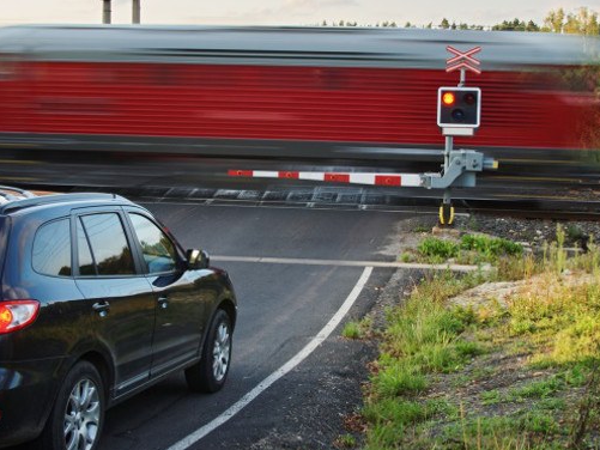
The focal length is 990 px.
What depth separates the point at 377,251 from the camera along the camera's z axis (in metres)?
17.1

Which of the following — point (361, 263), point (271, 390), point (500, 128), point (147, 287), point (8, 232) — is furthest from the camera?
point (500, 128)

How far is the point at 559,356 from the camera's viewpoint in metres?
8.11

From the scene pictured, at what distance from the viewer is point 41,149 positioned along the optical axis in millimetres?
22733

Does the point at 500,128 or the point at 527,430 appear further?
the point at 500,128

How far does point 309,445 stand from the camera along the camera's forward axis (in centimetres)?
681

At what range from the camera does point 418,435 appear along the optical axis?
22.0ft

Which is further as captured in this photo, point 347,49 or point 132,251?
point 347,49

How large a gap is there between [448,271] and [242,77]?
369 inches

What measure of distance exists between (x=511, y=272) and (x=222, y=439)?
747 cm

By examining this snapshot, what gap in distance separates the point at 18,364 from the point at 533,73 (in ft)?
57.5

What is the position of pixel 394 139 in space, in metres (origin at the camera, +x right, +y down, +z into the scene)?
(2.08, -1.88, 21.77)

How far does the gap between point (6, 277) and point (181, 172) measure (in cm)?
1715

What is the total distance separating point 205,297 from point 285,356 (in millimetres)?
2090

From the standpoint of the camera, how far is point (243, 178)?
2238 centimetres

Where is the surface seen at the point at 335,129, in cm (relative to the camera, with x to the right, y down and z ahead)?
(79, -211, 2189)

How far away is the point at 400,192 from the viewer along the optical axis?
2311 centimetres

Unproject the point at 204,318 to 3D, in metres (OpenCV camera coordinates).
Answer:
(-0.77, 0.76, 8.00)

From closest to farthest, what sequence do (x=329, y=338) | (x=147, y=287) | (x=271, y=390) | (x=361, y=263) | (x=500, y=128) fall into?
(x=147, y=287)
(x=271, y=390)
(x=329, y=338)
(x=361, y=263)
(x=500, y=128)

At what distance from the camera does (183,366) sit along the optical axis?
7689 mm

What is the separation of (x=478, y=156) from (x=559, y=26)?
34747mm

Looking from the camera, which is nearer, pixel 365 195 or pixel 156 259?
pixel 156 259

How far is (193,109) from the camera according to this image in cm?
2223
